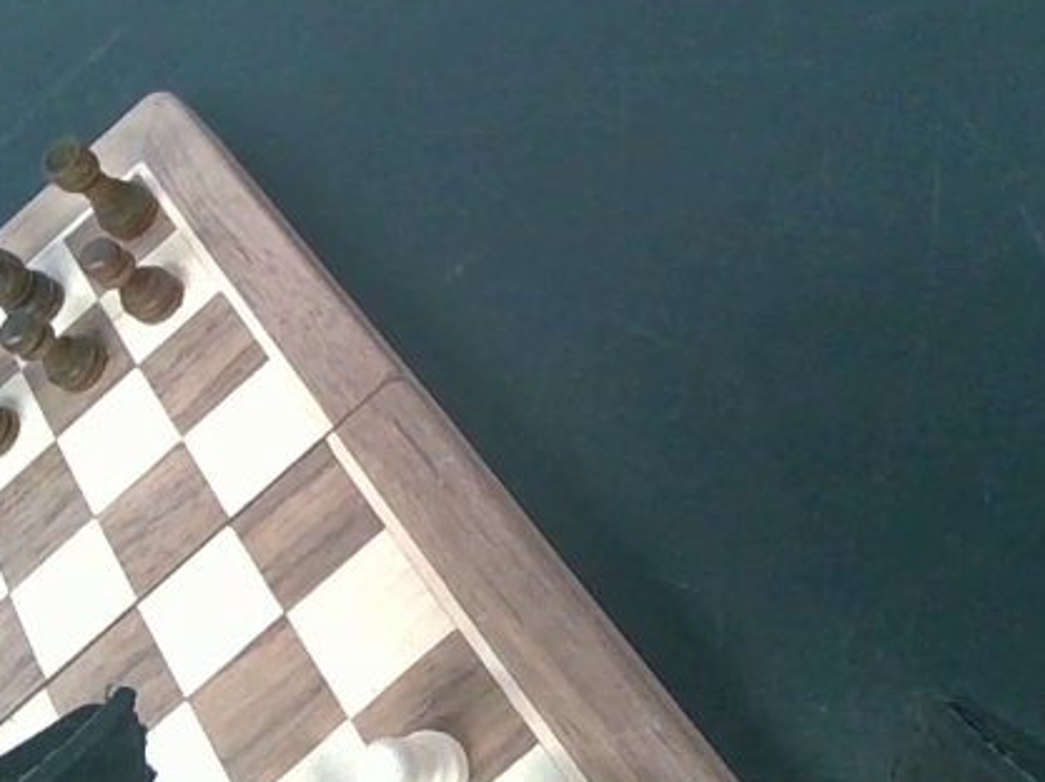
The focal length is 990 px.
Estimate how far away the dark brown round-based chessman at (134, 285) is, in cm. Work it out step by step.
True size ≈ 2.8 cm
Edge pixels: (81, 256), (176, 308)
Size in the image = √((176 - 81)² + (308 - 256)²) = 108 px
Distance = focal length × true size / size in the image = 990 × 2.8 / 108 = 25.7 cm
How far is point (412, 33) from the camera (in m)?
0.310
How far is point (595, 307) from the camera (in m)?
0.252
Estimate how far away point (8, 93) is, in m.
0.373
